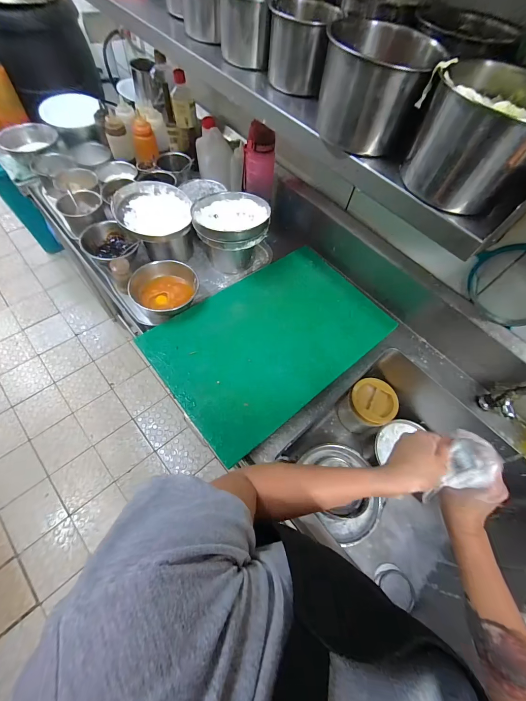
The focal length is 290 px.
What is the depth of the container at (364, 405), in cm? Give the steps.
Edge pixels: (337, 406), (399, 406)
Real size ≈ 19.7 cm
Size in pixels = 399 - 337 = 62 px
Distance = focal length * real size / size in pixels = 290 * 19.7 / 62 = 92.1 cm
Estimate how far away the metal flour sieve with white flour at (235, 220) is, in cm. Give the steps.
Edge pixels: (192, 220), (270, 220)
Real size ≈ 21.0 cm
Size in pixels = 270 - 192 = 78 px
Distance = focal length * real size / size in pixels = 290 * 21.0 / 78 = 78.1 cm
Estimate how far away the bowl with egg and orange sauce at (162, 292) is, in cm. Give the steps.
Edge pixels: (127, 290), (198, 290)
Real size ≈ 18.4 cm
Size in pixels = 198 - 127 = 71 px
Distance = focal length * real size / size in pixels = 290 * 18.4 / 71 = 75.2 cm
